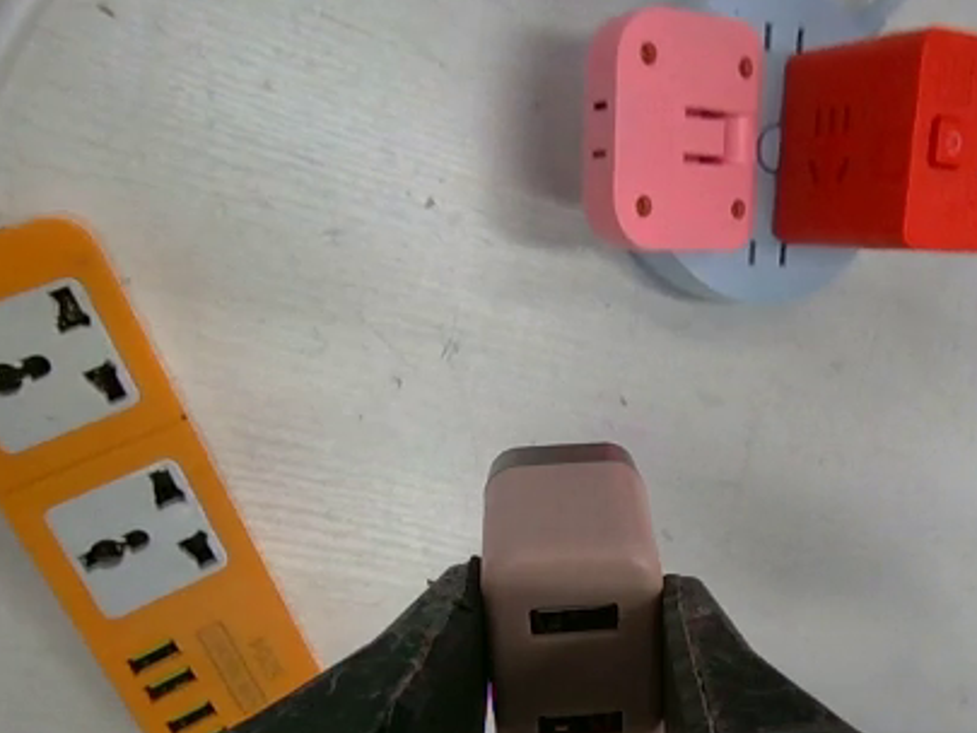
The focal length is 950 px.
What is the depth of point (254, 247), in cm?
26.9
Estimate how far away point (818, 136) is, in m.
0.288
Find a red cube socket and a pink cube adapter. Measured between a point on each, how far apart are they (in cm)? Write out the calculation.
Red cube socket: at (922, 138), depth ≈ 25.8 cm
Pink cube adapter: at (679, 131), depth ≈ 26.7 cm
Difference in the image plane ≈ 6.6 cm
Depth difference = 26.7 - 25.8 = 0.9 cm
Total distance = √(difference in the image plane² + depth difference²) = √(6.6² + 0.9²) = 6.7 cm
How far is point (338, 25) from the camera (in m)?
0.264
